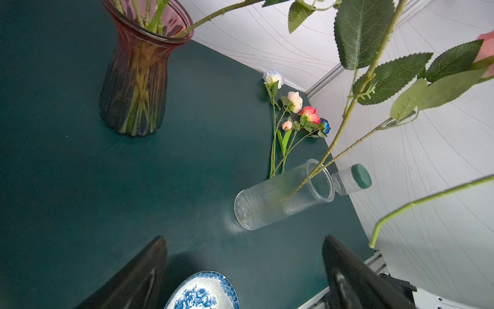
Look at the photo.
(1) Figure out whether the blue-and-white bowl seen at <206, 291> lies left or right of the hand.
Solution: For the blue-and-white bowl seen at <206, 291>, it's left.
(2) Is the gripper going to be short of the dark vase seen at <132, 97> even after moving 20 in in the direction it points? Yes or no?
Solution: no
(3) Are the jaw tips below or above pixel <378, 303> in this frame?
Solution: In the frame, the jaw tips are above pixel <378, 303>.
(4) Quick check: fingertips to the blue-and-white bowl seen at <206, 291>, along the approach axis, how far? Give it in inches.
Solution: Close to 3.4 in.
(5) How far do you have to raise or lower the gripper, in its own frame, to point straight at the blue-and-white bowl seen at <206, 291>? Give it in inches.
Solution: It's 8.8 in down in the gripper's frame.
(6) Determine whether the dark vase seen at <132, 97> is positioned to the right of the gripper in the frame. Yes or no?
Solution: no
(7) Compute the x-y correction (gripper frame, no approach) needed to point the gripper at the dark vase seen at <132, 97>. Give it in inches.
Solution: You'd move 6.8 in left and 1.4 in up.
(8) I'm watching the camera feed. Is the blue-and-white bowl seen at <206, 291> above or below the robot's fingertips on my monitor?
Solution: In the photo, the blue-and-white bowl seen at <206, 291> is below the robot's fingertips.
